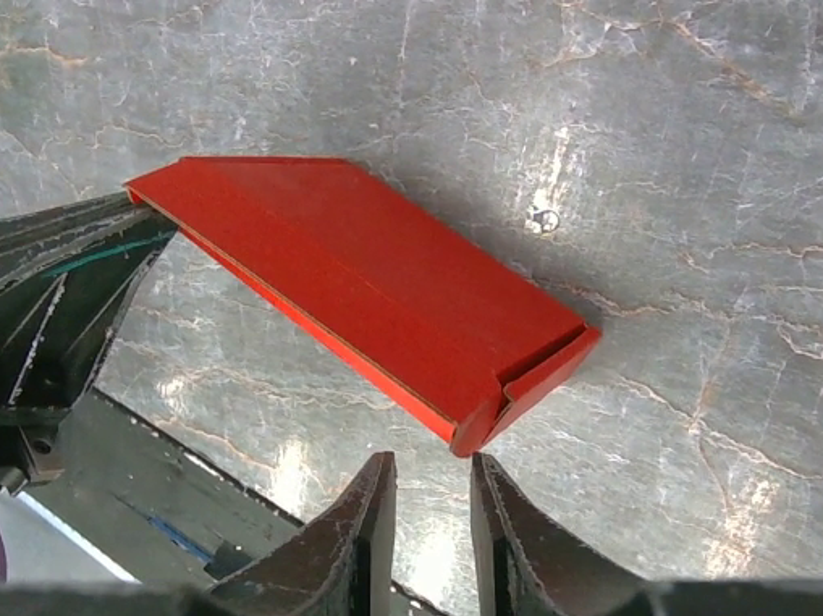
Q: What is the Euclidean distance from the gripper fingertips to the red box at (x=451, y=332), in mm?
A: 43mm
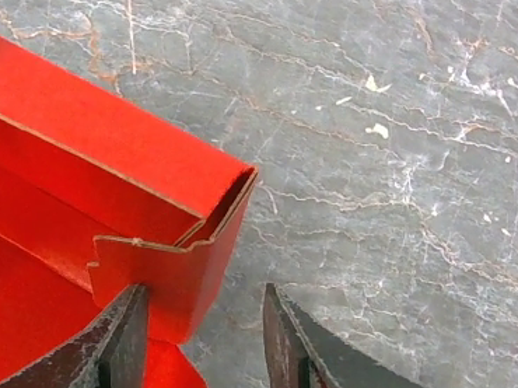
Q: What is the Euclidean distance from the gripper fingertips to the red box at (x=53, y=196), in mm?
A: 82mm
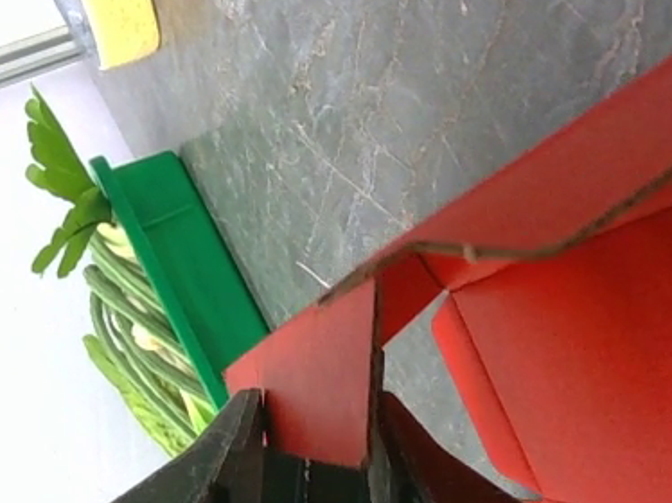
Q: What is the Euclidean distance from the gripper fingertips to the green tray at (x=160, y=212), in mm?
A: 387mm
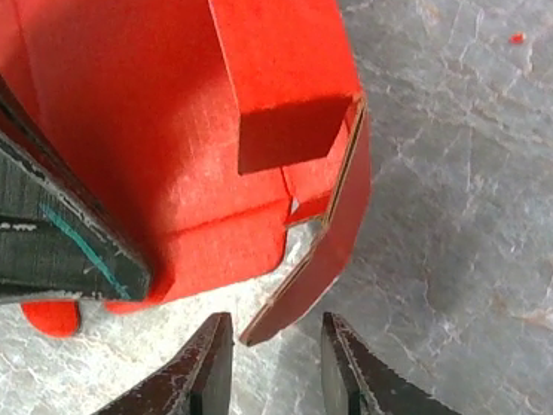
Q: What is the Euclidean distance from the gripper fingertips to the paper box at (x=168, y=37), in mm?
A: 114mm
